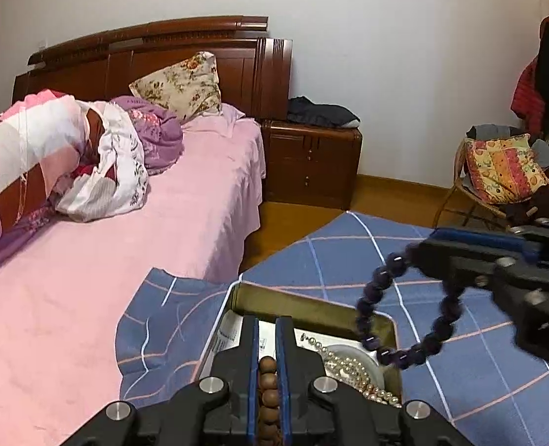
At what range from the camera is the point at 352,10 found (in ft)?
4.875

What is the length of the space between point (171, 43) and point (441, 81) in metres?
1.726

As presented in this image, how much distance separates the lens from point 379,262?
0.372m

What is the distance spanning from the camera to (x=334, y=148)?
1561 mm

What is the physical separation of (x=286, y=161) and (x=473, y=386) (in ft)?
4.863

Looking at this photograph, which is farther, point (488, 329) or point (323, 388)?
point (488, 329)

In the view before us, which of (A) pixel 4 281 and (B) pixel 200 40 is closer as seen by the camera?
(A) pixel 4 281

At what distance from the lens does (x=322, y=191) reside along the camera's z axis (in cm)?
168.5

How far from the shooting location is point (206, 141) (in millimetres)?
1240

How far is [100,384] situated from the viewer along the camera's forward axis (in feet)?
1.061

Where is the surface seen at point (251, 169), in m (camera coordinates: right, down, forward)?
(-0.094, -0.219, 1.221)

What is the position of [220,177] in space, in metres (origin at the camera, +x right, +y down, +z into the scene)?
(-0.171, -0.146, 0.952)

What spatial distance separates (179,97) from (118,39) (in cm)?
73.7

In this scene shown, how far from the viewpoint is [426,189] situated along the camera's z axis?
2066mm

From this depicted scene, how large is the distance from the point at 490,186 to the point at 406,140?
2.835 feet

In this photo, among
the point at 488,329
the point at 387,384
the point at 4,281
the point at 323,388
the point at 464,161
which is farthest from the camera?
the point at 464,161

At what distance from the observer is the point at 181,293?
48.5 centimetres

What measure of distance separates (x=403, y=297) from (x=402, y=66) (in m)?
1.857

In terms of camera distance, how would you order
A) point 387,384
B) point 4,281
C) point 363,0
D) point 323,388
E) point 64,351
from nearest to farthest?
point 323,388 < point 387,384 < point 64,351 < point 4,281 < point 363,0

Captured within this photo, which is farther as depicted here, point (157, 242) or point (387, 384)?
point (157, 242)

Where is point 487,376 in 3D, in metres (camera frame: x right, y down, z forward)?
(0.229, 0.156, 0.230)

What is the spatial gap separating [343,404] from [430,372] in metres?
0.244

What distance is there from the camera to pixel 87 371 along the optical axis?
33.4cm
